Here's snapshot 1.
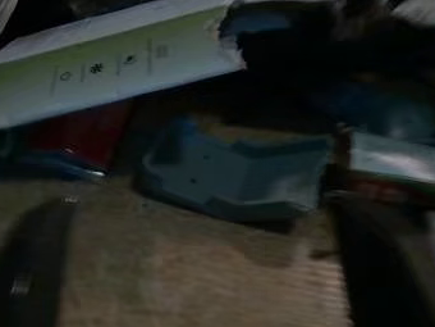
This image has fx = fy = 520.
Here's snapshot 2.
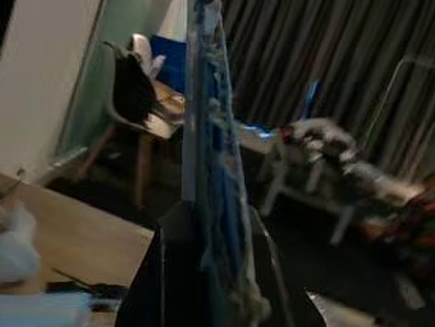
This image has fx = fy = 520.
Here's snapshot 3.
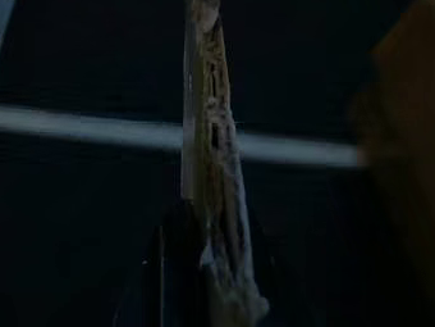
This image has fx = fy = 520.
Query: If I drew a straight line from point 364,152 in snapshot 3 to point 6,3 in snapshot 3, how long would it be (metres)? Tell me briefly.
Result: Somewhere around 0.643 m.
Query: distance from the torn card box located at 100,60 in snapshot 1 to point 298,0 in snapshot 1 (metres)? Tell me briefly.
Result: Around 0.083 m, point to point.
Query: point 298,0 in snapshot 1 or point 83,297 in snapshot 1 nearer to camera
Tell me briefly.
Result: Closer: point 83,297 in snapshot 1
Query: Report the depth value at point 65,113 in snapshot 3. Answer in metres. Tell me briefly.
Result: Depth: 0.785 m.
